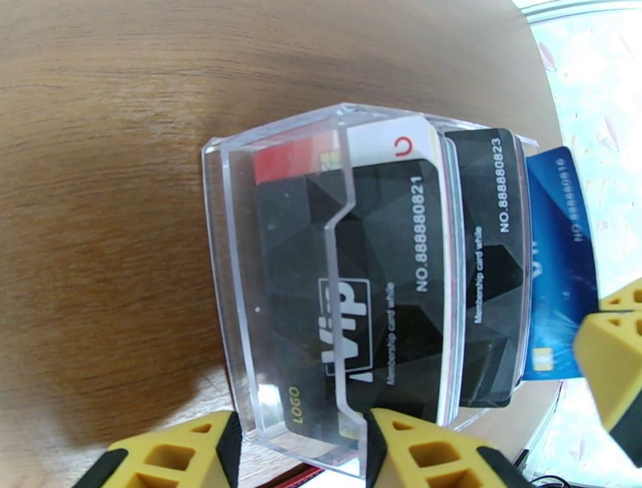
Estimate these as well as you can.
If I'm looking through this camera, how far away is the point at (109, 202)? 8.1 centimetres
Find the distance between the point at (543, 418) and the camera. 40.9 centimetres
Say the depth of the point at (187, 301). 9.6 centimetres
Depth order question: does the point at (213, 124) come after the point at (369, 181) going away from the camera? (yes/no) yes
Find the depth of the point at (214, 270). 10.0 centimetres
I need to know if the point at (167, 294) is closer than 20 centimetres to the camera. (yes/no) yes
